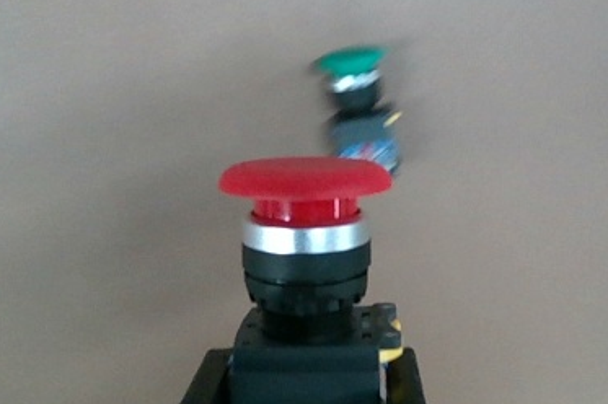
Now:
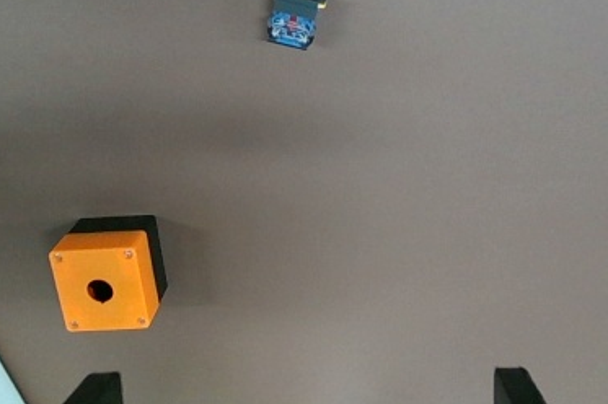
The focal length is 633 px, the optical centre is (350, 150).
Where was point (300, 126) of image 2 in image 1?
[421, 264]
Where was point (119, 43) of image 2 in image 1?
[173, 254]
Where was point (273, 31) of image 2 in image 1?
hidden
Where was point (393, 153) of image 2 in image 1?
[547, 251]
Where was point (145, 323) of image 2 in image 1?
out of view
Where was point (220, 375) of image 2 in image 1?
out of view
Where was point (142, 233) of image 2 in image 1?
out of view
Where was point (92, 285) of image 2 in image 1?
out of view
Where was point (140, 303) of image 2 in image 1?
out of view
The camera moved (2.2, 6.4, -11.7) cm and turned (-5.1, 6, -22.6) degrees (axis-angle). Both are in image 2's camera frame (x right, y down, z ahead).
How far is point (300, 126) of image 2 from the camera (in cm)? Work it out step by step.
Match in image 1: (421, 264)
Lens distortion: small
Corrected for the turn = (421, 264) rotated by (5.1, -6, 22.6) degrees = (318, 213)
Shift in y = 213 − 126 = 87 px
Pixels from centre = 213 − 150 = 63 px
Depth = (focal length × move down − pixels from centre × move ahead) ÷ shift = (633 × 6.4 − 63 × (-11.7)) ÷ 87 = (4051.2 − (-737.1)) ÷ 87 = 4788.3 ÷ 87 = 55.0 cm
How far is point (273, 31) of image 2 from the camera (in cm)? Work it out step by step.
Match in image 1: hidden, so can't triangulate
Depth ≈ 49.3 cm
